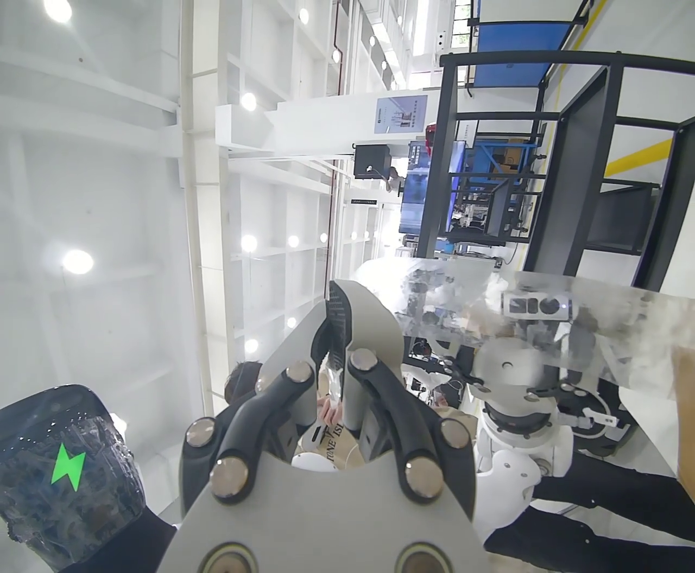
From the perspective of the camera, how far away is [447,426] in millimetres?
73

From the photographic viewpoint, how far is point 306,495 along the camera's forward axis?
0.060 m

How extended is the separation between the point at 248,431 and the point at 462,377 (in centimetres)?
23.2

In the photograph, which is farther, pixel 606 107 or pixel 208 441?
pixel 606 107

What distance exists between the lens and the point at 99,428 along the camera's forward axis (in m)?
0.335

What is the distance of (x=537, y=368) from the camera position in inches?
8.65

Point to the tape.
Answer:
(543, 304)

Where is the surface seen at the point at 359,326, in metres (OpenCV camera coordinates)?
(0.007, 0.015, 0.104)

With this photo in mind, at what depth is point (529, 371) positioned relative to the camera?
222 millimetres

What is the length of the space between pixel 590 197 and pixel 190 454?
0.762 metres

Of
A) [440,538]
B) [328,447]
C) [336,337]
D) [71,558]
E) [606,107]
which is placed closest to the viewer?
[440,538]

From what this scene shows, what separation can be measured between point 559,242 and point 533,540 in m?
0.742

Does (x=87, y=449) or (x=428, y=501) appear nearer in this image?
(x=428, y=501)

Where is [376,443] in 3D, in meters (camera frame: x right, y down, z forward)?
(0.011, 0.047, 0.081)

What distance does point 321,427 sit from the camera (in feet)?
2.804

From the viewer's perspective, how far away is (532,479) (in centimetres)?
28.5

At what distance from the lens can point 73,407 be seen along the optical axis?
332 mm

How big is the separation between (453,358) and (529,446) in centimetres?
14.6
